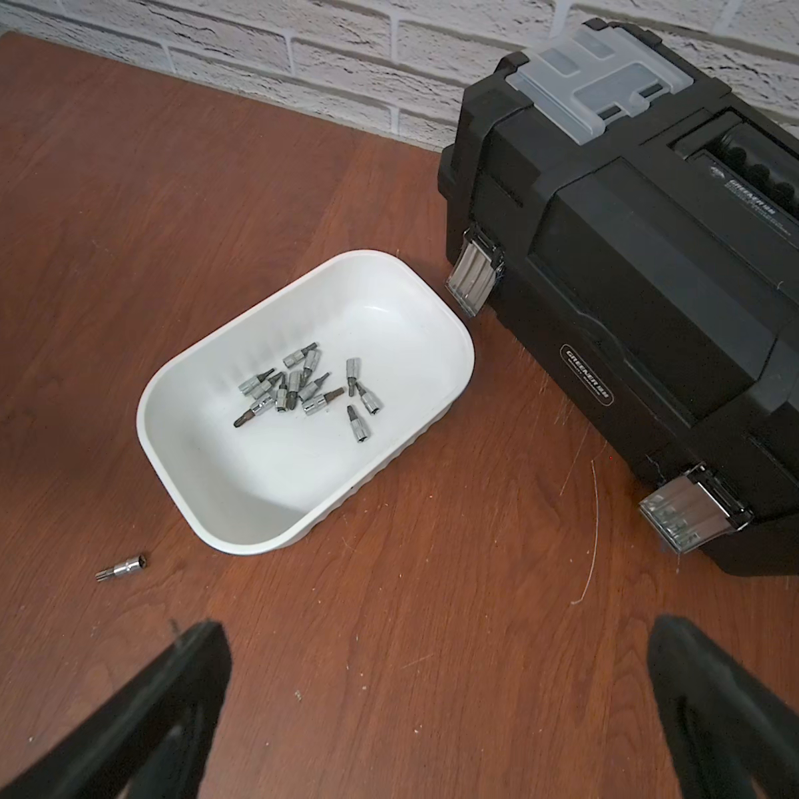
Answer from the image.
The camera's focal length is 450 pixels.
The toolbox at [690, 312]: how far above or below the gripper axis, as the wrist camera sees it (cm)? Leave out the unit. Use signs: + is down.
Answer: -0.9
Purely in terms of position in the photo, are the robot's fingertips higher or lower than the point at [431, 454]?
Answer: lower
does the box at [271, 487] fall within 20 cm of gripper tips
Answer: no
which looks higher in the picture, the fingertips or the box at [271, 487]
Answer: the box at [271, 487]
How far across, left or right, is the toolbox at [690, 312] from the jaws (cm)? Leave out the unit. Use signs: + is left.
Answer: -14.5
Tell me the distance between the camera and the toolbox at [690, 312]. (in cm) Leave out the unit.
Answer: 26.6
